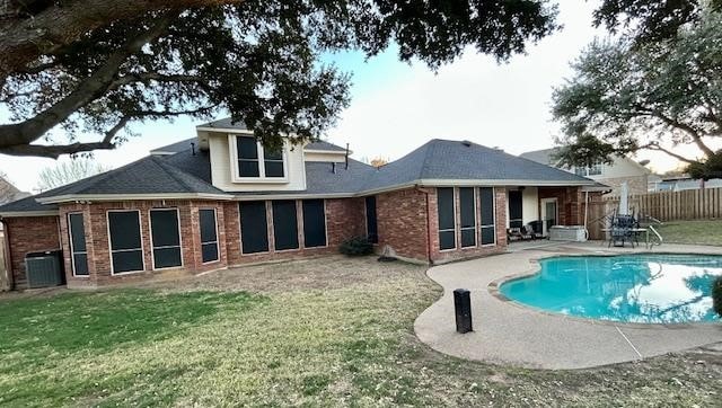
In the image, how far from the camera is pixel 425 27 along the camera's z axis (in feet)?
20.1

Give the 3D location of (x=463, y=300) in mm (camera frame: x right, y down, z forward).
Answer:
(1562, 1476, 5098)

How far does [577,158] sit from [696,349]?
66.7 feet

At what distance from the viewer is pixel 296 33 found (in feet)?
23.0

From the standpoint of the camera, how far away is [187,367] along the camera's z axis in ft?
14.0

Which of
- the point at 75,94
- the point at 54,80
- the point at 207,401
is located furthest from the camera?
the point at 54,80

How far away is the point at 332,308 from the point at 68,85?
8256 mm

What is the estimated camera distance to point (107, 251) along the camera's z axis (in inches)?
411

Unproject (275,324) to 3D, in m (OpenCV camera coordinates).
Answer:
(-1.49, 2.11, 5.85)

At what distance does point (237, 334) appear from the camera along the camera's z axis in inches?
215

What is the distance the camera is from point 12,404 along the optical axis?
358 centimetres

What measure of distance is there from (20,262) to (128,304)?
740 centimetres

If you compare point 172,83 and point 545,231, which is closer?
point 172,83

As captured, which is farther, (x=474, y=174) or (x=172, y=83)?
(x=474, y=174)

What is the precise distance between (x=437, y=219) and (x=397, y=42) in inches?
255

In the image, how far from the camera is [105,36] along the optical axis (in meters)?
6.32

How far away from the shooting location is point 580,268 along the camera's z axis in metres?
10.7

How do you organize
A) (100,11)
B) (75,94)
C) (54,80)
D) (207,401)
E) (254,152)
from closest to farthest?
1. (100,11)
2. (207,401)
3. (75,94)
4. (54,80)
5. (254,152)

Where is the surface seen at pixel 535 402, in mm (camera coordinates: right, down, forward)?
(1645, 1879, 3145)

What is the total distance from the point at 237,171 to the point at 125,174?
376 cm

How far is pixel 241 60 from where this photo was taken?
24.1ft

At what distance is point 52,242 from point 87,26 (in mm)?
13702
